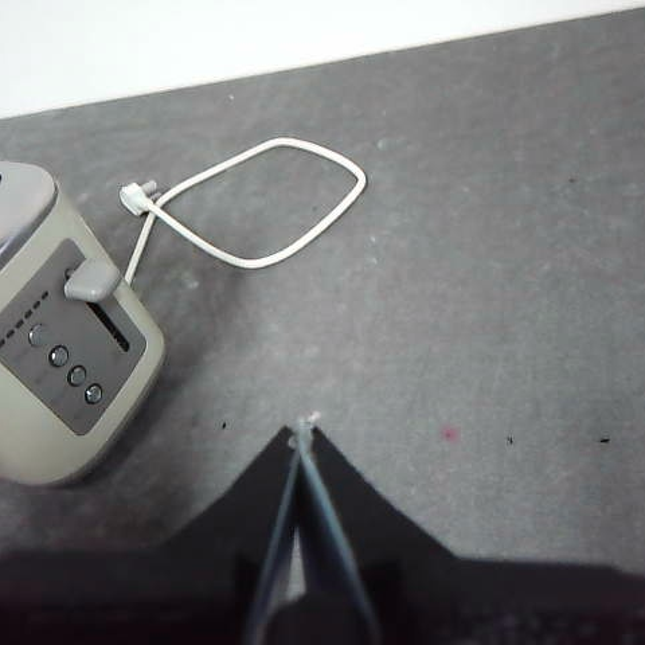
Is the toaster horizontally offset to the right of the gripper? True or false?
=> False.
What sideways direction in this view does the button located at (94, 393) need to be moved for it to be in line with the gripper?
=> Right.
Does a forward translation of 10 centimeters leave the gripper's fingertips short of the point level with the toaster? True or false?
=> True.
